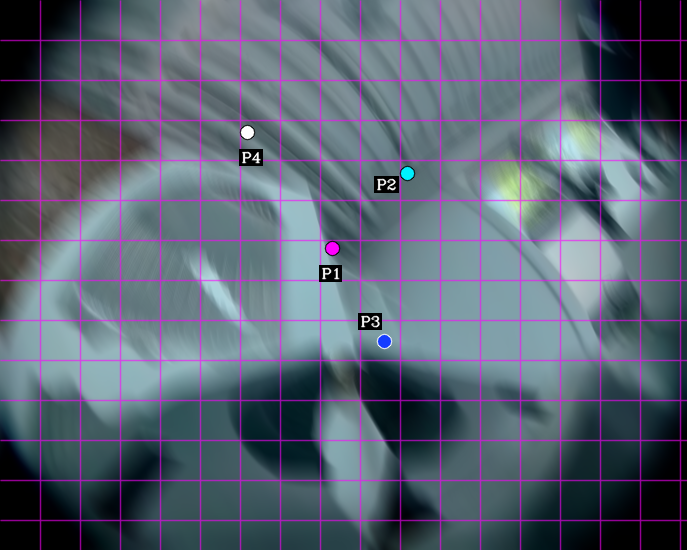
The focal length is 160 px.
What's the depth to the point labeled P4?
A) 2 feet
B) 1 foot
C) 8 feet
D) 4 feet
A
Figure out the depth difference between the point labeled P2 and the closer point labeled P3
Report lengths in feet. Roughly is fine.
2 feet.
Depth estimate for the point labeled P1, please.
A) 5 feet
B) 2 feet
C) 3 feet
A
